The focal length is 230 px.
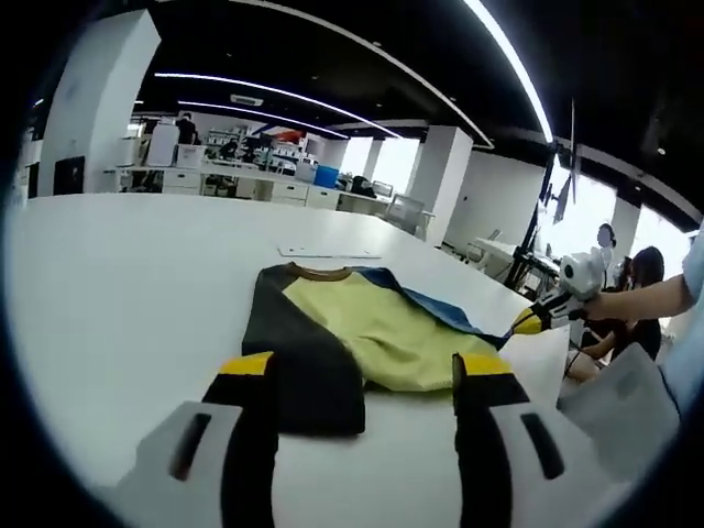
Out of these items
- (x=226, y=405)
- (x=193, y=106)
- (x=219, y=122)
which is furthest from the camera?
(x=219, y=122)

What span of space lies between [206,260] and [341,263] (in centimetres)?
30.5

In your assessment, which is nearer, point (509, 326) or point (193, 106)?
point (509, 326)

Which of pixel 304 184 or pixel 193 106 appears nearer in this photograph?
pixel 304 184

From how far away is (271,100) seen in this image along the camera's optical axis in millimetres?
4348

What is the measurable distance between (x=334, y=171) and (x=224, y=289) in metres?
2.514

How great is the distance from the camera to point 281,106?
15.328 feet

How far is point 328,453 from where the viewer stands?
0.144 m

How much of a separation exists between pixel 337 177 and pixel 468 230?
344.3 cm

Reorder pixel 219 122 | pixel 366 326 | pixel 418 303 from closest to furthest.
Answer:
pixel 366 326 < pixel 418 303 < pixel 219 122

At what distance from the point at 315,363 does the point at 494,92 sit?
3702 millimetres

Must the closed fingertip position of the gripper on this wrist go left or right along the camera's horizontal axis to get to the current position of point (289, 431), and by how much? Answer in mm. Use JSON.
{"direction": "left", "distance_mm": 60}

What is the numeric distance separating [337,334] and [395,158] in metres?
5.906

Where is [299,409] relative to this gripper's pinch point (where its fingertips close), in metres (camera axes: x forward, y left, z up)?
(0.037, 0.051, -0.077)

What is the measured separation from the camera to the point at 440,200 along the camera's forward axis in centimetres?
416.0

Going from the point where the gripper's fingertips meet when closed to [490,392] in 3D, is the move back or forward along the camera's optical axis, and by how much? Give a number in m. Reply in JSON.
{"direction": "back", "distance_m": 0.058}

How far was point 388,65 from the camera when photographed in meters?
2.447

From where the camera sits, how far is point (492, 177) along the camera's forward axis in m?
4.295

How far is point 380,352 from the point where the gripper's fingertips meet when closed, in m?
0.136

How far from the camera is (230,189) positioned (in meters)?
4.115

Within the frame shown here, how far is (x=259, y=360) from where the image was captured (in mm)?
94

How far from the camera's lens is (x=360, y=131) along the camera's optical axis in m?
5.441

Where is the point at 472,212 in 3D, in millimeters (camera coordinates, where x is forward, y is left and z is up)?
(4690, -2442, 1028)

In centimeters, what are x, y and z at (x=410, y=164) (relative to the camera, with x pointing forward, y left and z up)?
(524.3, -117.2, 230.3)

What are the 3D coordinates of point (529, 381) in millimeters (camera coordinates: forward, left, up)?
(272, -279, -204)

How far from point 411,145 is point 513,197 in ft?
8.993

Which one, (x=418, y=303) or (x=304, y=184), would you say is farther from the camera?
(x=304, y=184)
